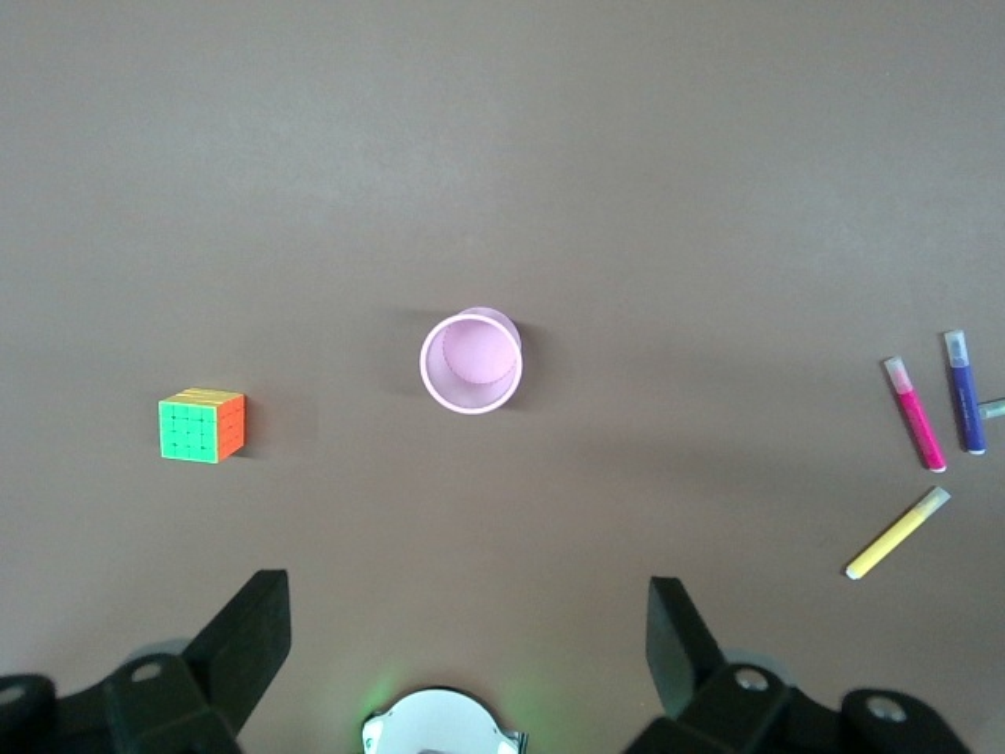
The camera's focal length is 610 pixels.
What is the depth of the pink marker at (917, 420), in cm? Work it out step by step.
Physical span: about 13.0 cm
Opposite edges: (891, 359), (939, 472)
Apparent span = sqrt((939 - 891)^2 + (472 - 359)^2) = 123 px
Distance from the camera = focal length * physical span / apparent span = 610 * 13.0 / 123 = 64.5 cm
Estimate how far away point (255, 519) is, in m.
0.689
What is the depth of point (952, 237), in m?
0.580
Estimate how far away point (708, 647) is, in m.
0.117
